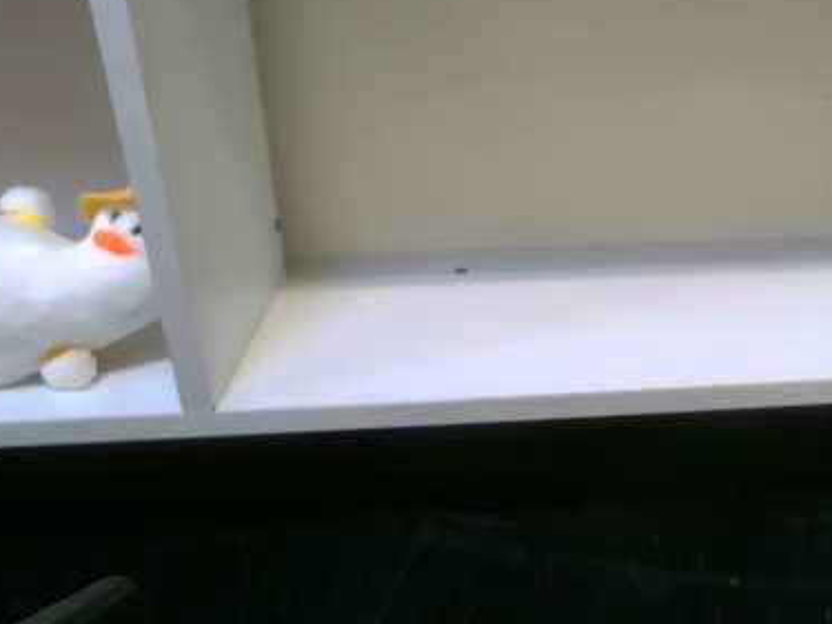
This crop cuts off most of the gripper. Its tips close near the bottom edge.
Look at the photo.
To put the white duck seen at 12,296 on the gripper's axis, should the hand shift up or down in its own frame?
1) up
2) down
2) down
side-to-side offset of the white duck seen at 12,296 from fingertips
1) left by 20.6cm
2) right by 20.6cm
1) left by 20.6cm
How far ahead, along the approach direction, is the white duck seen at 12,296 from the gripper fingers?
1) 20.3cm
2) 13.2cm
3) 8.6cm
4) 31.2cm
1) 20.3cm
